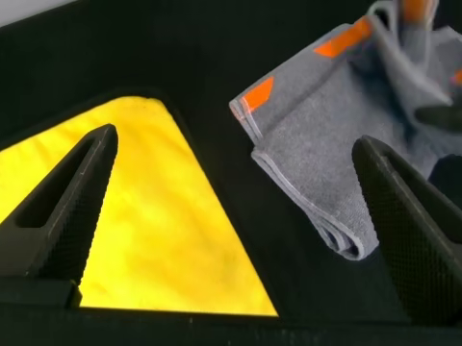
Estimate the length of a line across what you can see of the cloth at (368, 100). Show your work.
Physical size ≈ 18.9 cm
Opposite edges: (320, 40), (429, 175)
Size in the image = sqrt((429 - 320)^2 + (175 - 40)^2) = 174 px
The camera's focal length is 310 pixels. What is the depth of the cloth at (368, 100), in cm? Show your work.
Distance from the camera = focal length * physical size / size in the image = 310 * 18.9 / 174 = 33.7 cm
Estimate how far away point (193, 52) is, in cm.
31.9
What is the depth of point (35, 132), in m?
0.27
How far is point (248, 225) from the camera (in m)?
0.29
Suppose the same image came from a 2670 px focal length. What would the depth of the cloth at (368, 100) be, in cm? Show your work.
Distance from the camera = focal length * physical size / size in the image = 2670 * 18.9 / 174 = 290.0 cm
